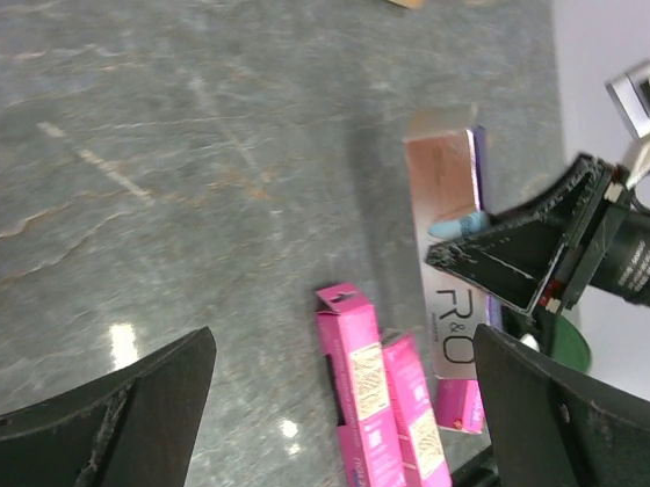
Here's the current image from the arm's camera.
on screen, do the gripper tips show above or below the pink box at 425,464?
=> above
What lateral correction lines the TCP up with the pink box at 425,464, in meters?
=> right: 0.071
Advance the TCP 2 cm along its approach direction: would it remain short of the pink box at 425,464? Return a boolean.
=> true
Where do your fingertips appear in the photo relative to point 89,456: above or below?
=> above
